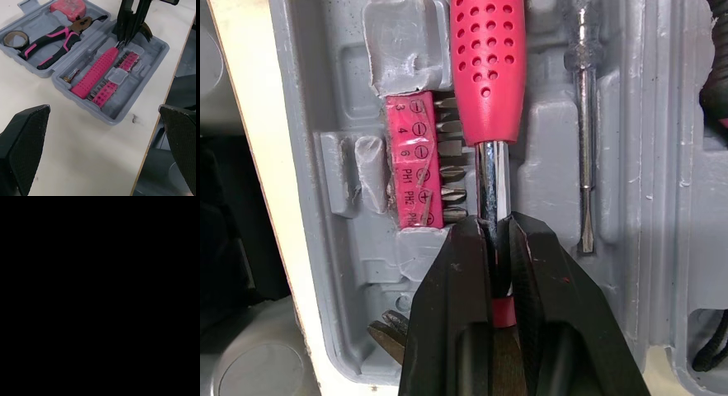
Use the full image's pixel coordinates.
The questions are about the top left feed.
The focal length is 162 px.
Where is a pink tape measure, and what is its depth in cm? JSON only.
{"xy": [66, 7], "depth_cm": 31.8}
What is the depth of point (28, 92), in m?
0.236
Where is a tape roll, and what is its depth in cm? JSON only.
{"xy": [16, 38], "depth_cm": 27.3}
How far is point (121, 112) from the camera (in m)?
0.221
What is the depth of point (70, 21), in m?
0.315
